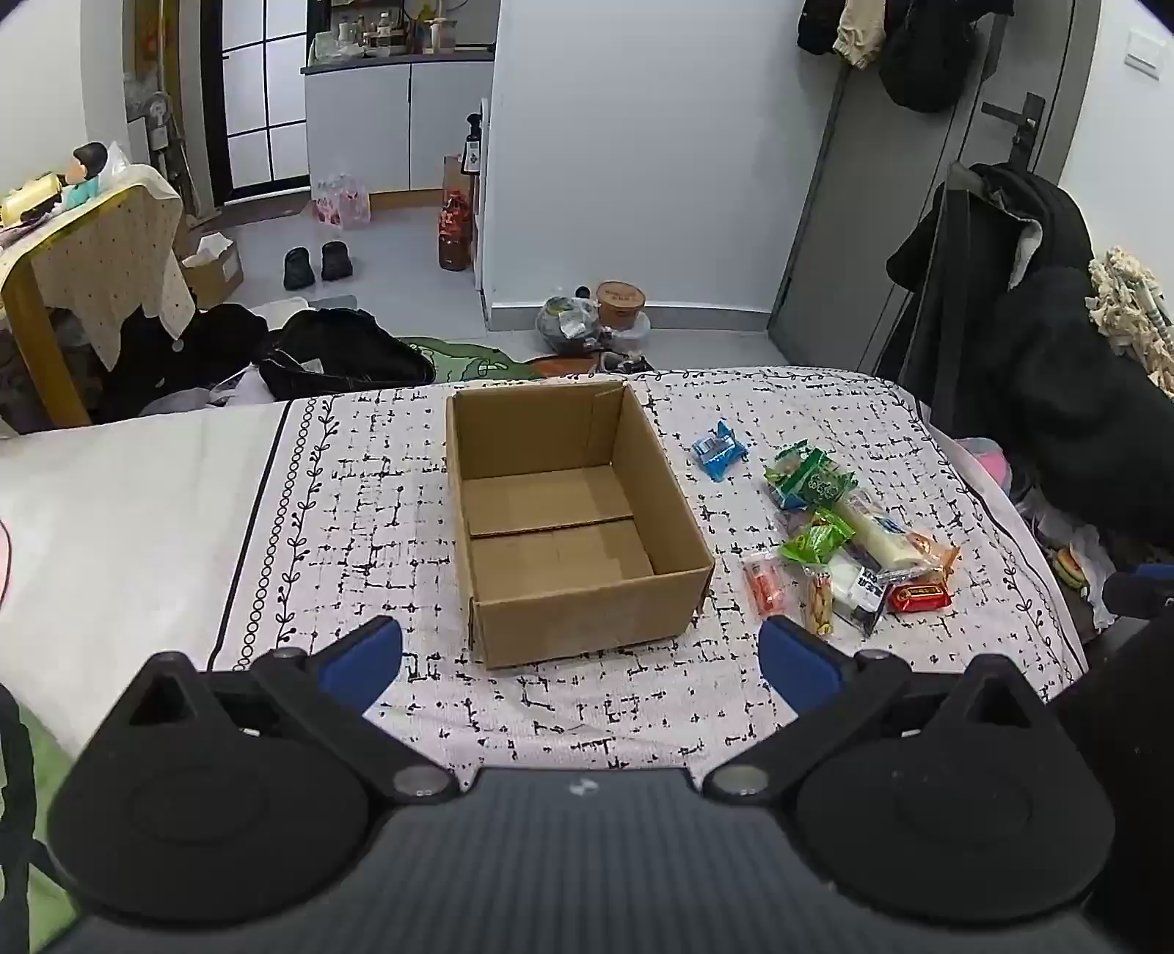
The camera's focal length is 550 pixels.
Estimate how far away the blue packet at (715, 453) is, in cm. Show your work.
Real size ≈ 4.6 cm
Opposite edges: (701, 467), (735, 437)
Size in the image = sqrt((735 - 701)^2 + (467 - 437)^2) = 45 px
Depth = focal length * real size / size in the image = 550 * 4.6 / 45 = 56.2 cm
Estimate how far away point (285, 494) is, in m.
0.47
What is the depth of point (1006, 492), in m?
0.52
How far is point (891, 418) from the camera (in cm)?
60.5
